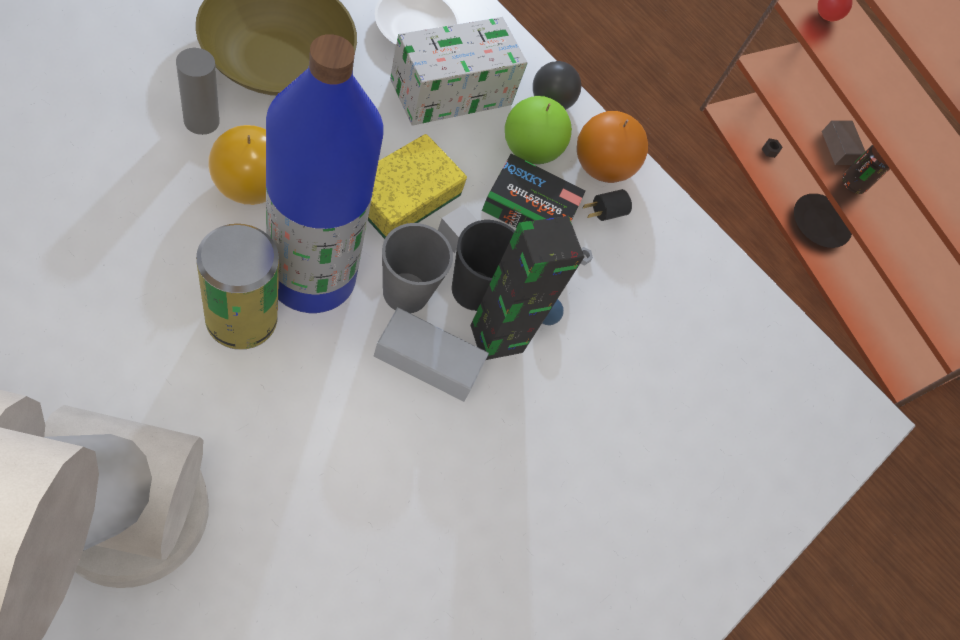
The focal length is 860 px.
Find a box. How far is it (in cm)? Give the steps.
Pixel: (526, 285)
Opposite edges: (497, 268), (553, 304)
Size in the image = √((553 − 497)² + (304 − 268)²) = 67 px
Real size ≈ 6.0 cm
Distance from the camera = focal length × real size ÷ size in the image = 860 × 6.0 ÷ 67 = 77.0 cm
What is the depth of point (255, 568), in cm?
72.2
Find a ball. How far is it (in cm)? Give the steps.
Pixel: (558, 83)
Opposite edges: (537, 73), (580, 92)
Size in the image = √((580 − 537)² + (92 − 73)²) = 47 px
Real size ≈ 5.3 cm
Distance from the camera = focal length × real size ÷ size in the image = 860 × 5.3 ÷ 47 = 97.0 cm
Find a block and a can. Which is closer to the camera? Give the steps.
Block: at (430, 354), depth ≈ 80.6 cm
Can: at (239, 285), depth ≈ 69.9 cm
Comparison: 69.9 < 80.6
Answer: can
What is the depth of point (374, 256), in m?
0.88
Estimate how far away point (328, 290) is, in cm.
80.1
